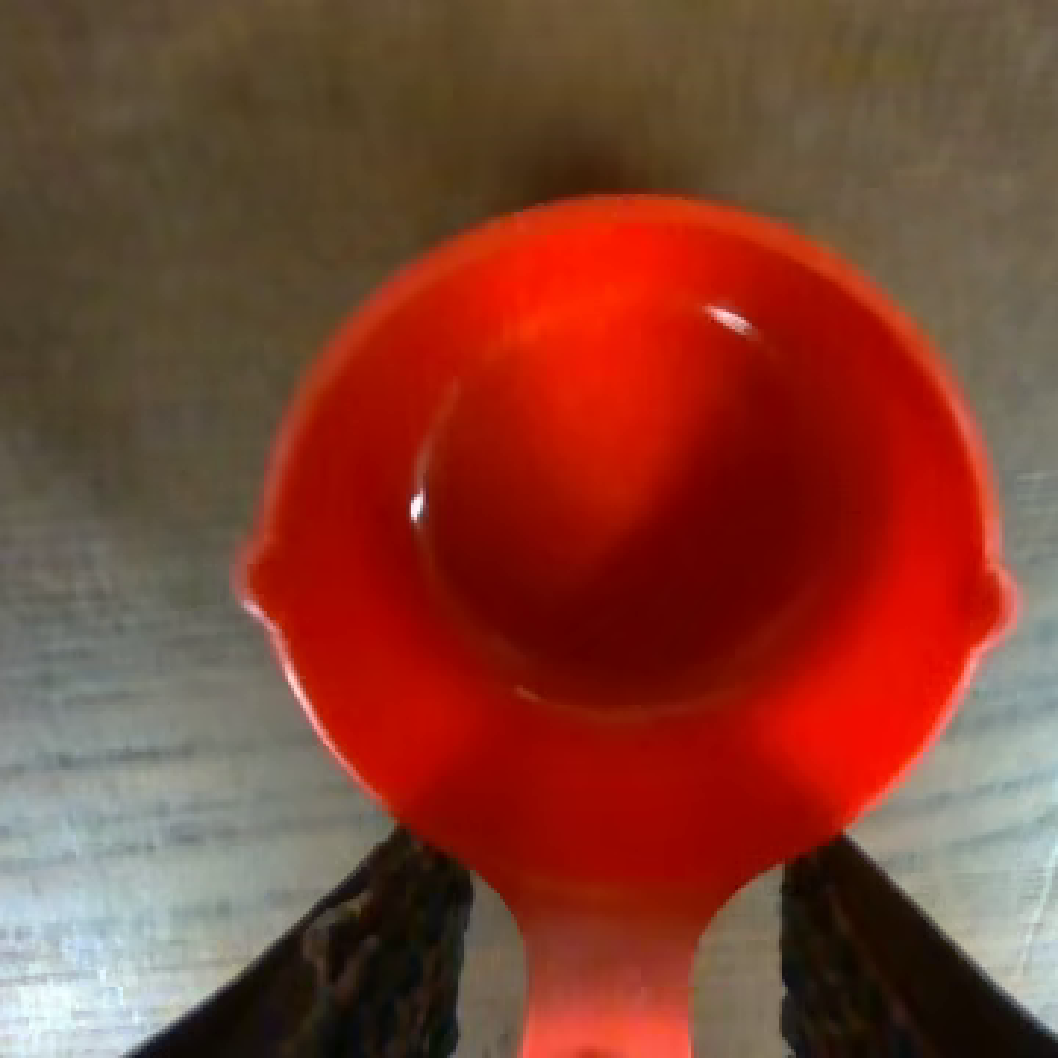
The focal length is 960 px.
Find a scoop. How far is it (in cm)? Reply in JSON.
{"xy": [630, 592], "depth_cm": 10.6}
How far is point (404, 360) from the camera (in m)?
0.092
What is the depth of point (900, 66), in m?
0.094
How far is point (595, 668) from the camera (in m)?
0.108
